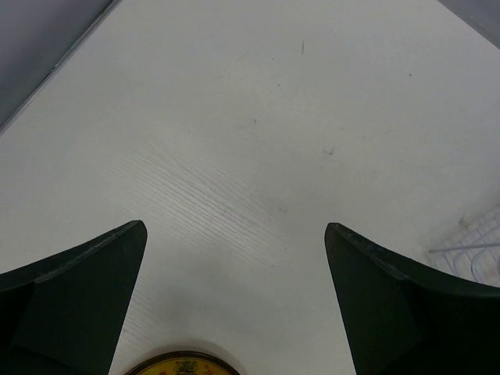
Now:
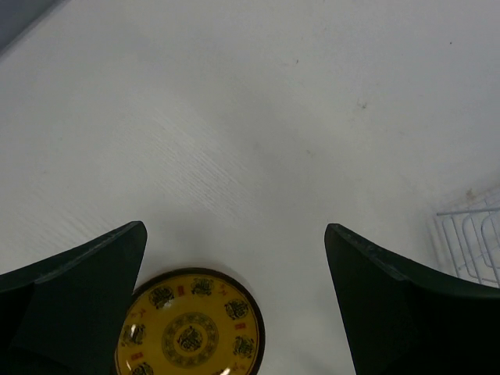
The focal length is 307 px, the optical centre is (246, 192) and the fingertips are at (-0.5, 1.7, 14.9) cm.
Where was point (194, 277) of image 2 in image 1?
[177, 360]
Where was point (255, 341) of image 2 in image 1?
out of view
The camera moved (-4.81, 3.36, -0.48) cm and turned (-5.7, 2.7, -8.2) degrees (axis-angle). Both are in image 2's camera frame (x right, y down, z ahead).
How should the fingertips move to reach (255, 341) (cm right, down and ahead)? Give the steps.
In image 1: out of view, so can't triangulate
Depth by eye ≈ 30.9 cm
Right of the camera ≈ 0.8 cm
Down from the camera ≈ 15.2 cm
Offset = (right, down, depth) − fingertips = (0.8, 15.2, 30.9) − (-0.5, 1.7, 14.9) = (1.3, 13.5, 16.0) cm
Between the fingers? no
